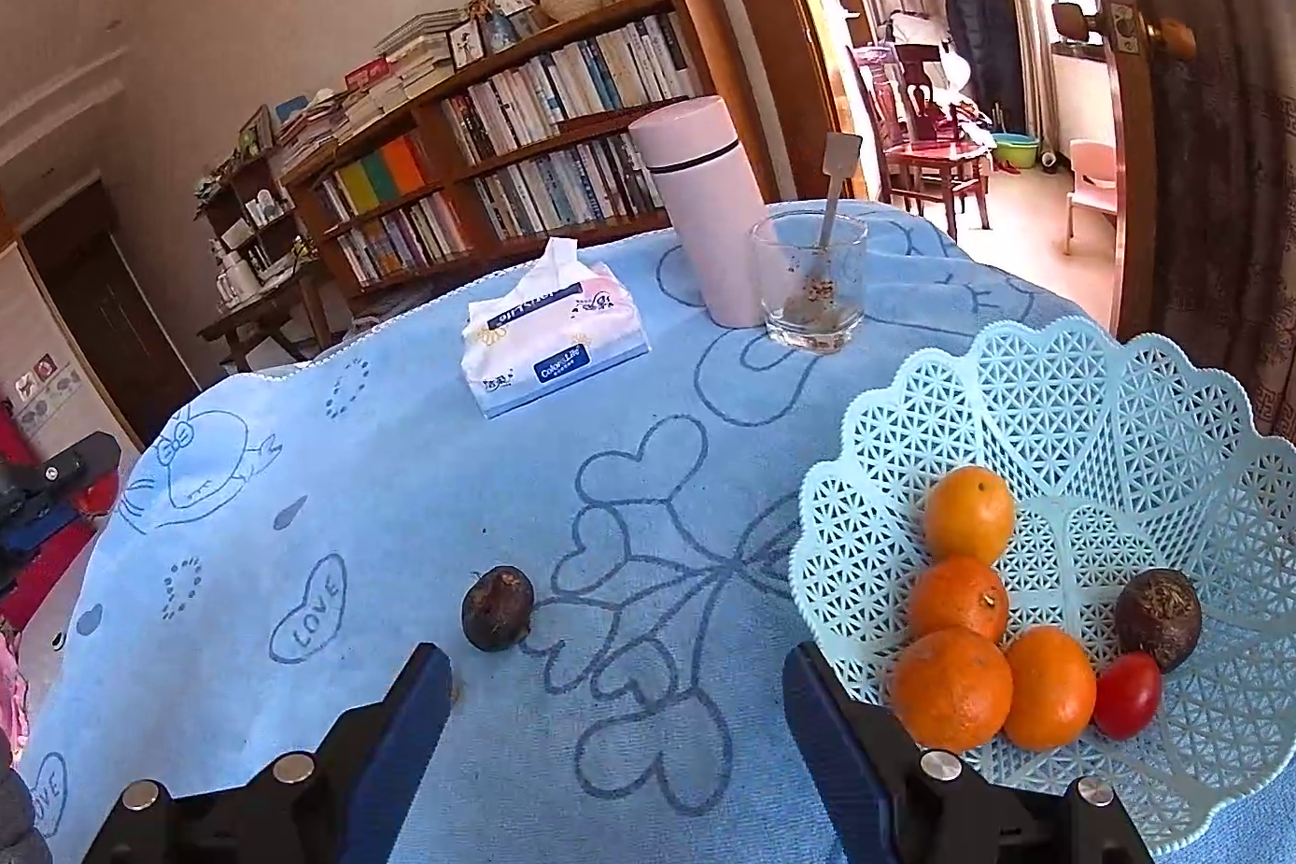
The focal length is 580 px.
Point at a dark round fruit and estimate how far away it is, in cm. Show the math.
Pixel: (501, 600)
Opposite edges: (497, 566), (497, 650)
Size in pixels = 650 - 566 = 84 px
Real size ≈ 3.7 cm
Depth = focal length · real size / size in pixels = 580 · 3.7 / 84 = 25.5 cm
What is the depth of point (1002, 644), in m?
0.172
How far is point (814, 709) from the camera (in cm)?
9.5
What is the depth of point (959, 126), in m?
2.052
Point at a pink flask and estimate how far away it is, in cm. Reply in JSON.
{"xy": [688, 144], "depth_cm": 29.0}
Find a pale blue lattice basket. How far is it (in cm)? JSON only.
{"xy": [1087, 435], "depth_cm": 18.7}
